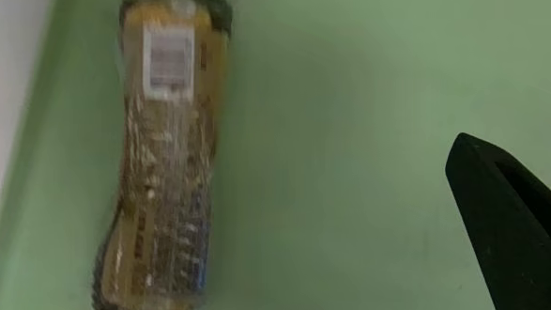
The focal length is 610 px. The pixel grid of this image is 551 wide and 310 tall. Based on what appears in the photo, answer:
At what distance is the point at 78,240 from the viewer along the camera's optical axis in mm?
238

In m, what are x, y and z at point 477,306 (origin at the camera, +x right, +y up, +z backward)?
(0.068, -0.052, -0.224)

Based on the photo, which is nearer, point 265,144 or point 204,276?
point 204,276

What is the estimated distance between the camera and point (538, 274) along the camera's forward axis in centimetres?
9.4

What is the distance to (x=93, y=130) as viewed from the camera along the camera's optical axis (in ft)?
0.786

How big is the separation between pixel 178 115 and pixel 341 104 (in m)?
0.062

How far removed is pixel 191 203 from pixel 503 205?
0.391 ft

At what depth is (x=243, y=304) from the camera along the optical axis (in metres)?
0.231

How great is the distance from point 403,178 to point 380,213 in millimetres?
15

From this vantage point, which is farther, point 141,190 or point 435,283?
point 435,283

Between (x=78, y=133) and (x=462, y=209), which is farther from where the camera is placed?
(x=78, y=133)

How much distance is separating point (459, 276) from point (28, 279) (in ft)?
0.545

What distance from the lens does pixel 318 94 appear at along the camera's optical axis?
23.2cm

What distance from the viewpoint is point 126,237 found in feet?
0.660

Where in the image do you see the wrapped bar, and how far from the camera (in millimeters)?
(164, 159), 200 millimeters

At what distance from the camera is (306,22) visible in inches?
9.18

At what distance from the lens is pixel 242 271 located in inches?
9.12

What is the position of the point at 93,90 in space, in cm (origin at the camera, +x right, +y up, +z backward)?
(-7.4, 2.6, -24.0)
